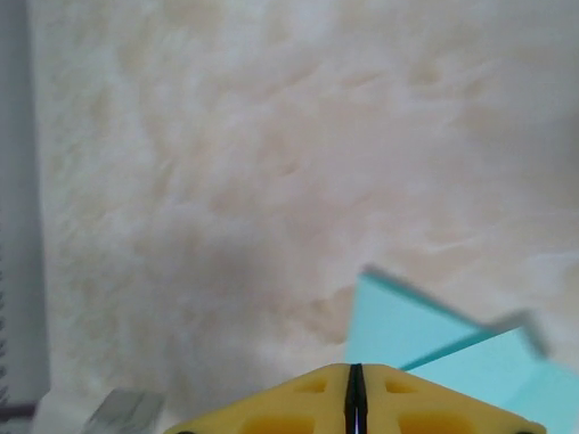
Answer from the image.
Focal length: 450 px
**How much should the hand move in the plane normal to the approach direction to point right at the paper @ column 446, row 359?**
right: 1.3 in, then down: 2.0 in

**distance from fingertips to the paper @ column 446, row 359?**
about 3.4 in

